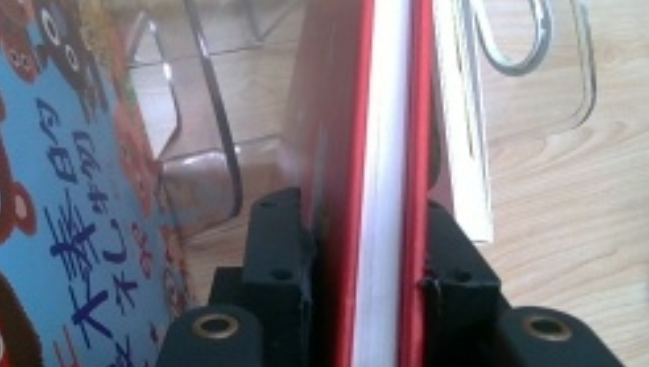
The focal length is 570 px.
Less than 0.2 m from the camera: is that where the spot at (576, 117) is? No
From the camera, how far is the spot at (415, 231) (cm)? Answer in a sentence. The camera sees the spot at (415, 231) at a depth of 8.3 cm.
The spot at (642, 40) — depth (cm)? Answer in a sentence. From the viewpoint of this photo, the spot at (642, 40) is 50.5 cm away.
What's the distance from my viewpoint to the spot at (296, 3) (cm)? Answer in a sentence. The spot at (296, 3) lies at roughly 36.8 cm from the camera.
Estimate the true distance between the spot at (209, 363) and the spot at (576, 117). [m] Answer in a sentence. As the crow flies, the spot at (209, 363) to the spot at (576, 117) is 0.239 m.
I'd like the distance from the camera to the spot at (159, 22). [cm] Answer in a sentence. From where the picture was taken, the spot at (159, 22) is about 32.3 cm away.
